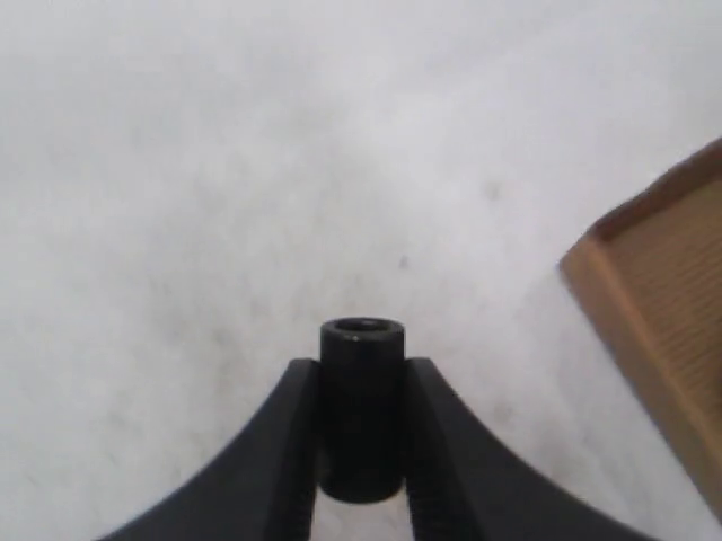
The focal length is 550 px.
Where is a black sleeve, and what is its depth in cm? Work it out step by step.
Position in the image: (361, 418)
Edges: (362, 318), (362, 503)
Span in the image = 503 - 318 = 185 px
Physical span: about 3.6 cm
Distance = focal length * physical span / span in the image = 550 * 3.6 / 185 = 10.7 cm
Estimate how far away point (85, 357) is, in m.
0.27
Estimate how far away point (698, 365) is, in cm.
25.4
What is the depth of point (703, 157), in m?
0.24
